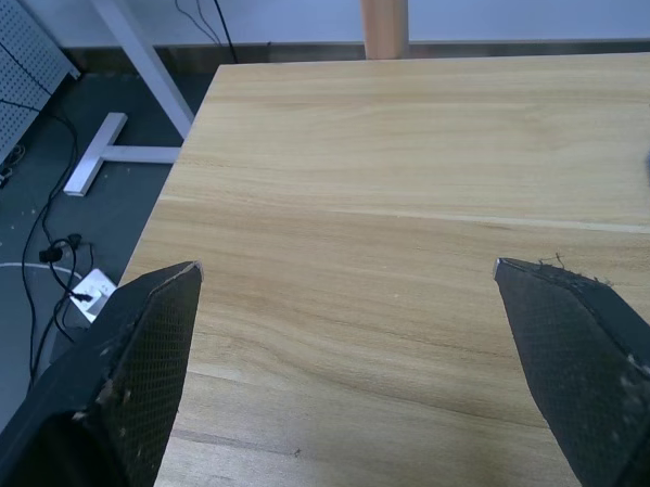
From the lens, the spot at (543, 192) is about 19.2 cm away.
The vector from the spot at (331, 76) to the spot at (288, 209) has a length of 10.1 cm.
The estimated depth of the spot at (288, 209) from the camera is 21.4 cm.
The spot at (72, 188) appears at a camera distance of 137.8 cm.
